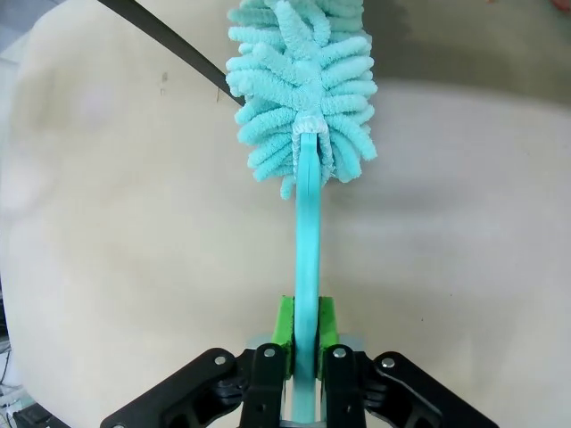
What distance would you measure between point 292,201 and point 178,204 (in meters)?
0.09

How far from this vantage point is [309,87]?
12.1cm

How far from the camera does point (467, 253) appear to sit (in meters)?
0.19

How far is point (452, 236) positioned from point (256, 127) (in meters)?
0.15

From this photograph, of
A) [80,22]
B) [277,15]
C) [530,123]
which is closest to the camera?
[277,15]

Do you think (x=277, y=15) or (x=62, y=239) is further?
(x=62, y=239)

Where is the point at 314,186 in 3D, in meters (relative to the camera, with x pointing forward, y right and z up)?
(0.124, 0.011, 0.013)

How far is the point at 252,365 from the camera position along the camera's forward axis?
99 mm

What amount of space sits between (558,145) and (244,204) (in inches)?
9.43

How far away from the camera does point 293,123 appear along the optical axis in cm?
12.5

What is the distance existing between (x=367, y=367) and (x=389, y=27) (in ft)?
0.73

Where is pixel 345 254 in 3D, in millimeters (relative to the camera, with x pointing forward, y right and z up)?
(212, 41, -22)

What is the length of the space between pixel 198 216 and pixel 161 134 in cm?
7.9

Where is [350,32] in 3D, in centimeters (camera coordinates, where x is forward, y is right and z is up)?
(13.2, 3.1, 8.9)

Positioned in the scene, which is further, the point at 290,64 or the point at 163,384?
the point at 290,64

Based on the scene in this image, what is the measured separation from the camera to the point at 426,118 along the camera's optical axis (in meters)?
0.20

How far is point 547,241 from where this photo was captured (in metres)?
0.17

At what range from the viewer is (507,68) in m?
0.18

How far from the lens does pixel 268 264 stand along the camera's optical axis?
0.23 meters

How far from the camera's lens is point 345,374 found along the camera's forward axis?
92mm

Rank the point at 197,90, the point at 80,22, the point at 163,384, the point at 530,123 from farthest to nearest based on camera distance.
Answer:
the point at 80,22
the point at 197,90
the point at 530,123
the point at 163,384

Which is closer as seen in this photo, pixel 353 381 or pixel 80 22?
pixel 353 381

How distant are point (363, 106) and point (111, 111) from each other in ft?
0.83
